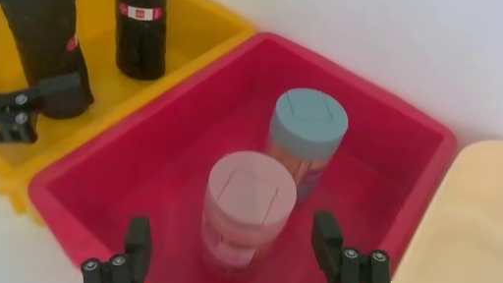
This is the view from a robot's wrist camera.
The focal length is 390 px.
The real-world length of the pink-lidded jar located at (249, 198) comes to approximately seven centimetres.
For the pink-lidded jar located at (249, 198) versus the blue-lidded jar located at (309, 125), closer to the camera is the pink-lidded jar.
From the image, the width of the pink-lidded jar located at (249, 198) is estimated at four centimetres.
Measured in 3D, the distance from the blue-lidded jar located at (309, 125) to the pink-lidded jar located at (249, 198) is seven centimetres.
